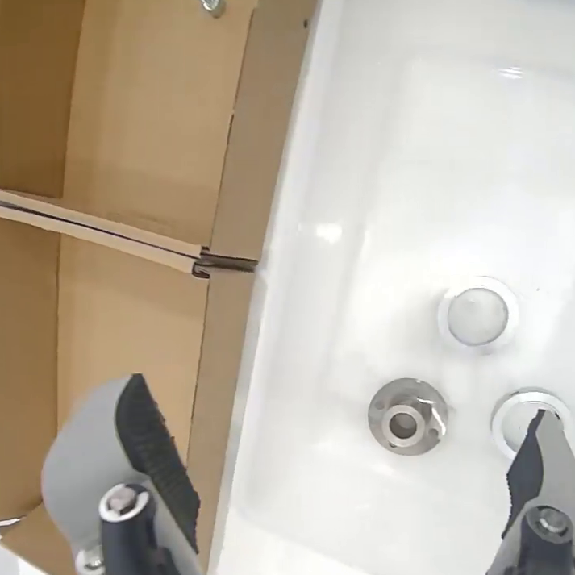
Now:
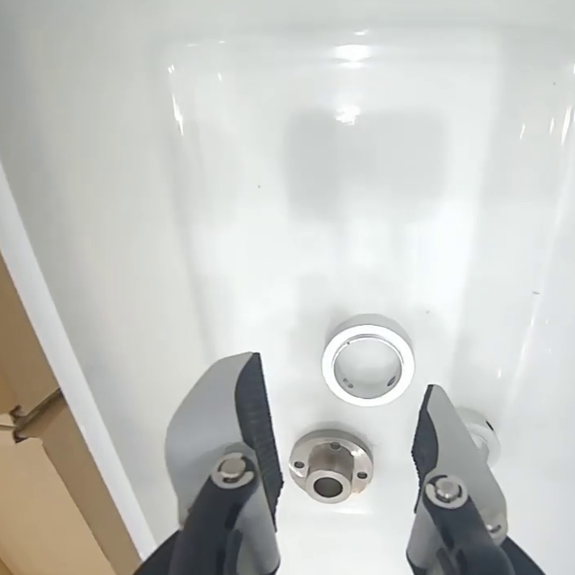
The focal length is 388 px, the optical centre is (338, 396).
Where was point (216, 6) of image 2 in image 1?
[453, 41]
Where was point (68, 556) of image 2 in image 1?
hidden
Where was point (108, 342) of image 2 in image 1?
[270, 252]
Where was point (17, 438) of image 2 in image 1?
[193, 270]
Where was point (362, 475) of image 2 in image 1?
[435, 432]
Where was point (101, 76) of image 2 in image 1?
[359, 65]
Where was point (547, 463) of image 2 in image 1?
out of view
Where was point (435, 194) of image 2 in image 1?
[568, 193]
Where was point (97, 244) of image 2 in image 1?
[301, 175]
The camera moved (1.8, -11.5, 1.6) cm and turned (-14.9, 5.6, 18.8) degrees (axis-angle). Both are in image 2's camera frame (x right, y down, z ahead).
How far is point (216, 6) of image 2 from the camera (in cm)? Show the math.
In image 1: (453, 41)
Lens distortion: too large to triangulate
Depth by eye ≈ 14.0 cm
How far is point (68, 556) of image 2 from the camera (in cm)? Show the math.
In image 1: hidden, so can't triangulate
Depth by eye ≈ 35.2 cm
